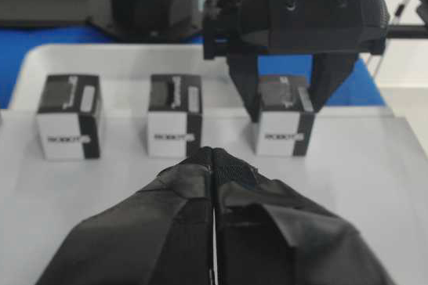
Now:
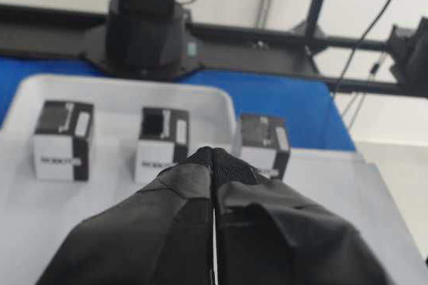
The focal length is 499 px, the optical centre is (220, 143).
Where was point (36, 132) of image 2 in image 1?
[39, 111]
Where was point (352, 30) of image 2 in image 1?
out of view
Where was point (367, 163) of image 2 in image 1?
[396, 117]
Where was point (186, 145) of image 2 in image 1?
[199, 114]
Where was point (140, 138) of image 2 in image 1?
[150, 109]
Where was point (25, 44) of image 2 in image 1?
[28, 13]
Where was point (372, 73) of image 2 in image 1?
[397, 16]
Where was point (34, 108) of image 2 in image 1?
[39, 83]
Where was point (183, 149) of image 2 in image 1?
[196, 118]
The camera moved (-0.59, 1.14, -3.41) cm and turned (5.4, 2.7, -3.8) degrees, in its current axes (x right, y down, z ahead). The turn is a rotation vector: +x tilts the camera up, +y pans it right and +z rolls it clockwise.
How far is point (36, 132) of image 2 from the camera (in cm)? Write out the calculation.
In image 1: (39, 111)
Lens distortion: small
Corrected for the turn = (39, 111) rotated by (-5.4, -2.7, 3.8) degrees = (13, 145)
Parallax in x = 13 - 36 = -23 px
Pixels from centre = 13 - 220 = -207 px
Depth = (focal length * move right - pixels from centre * move ahead) / parallax = (499 * (-0.59) - (-207) * (-3.41)) / (-23) = (-294.41 - 705.87) / (-23) = -1000.28 / (-23) = 43.5 cm
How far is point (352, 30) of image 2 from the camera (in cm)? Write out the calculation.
In image 1: out of view, so can't triangulate
Depth by eye ~ 181.5 cm
